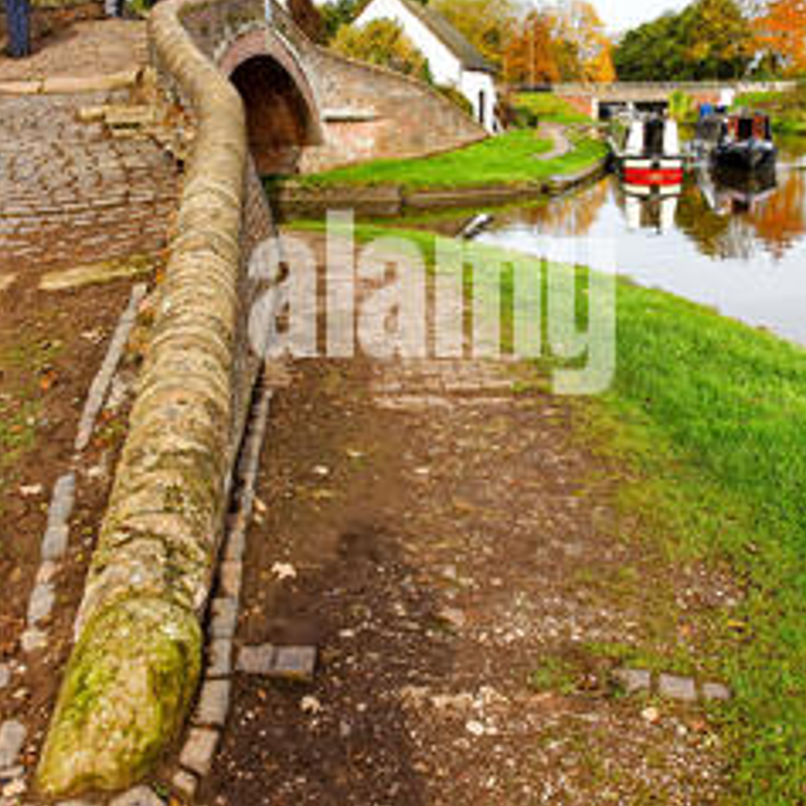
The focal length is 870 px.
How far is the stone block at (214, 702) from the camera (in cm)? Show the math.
Edge pixels: (211, 679), (211, 726)
True size ~ 18.6 cm
Apparent size = 726 - 679 = 47 px
Distance = focal length * true size / apparent size = 870 * 18.6 / 47 = 344.3 cm
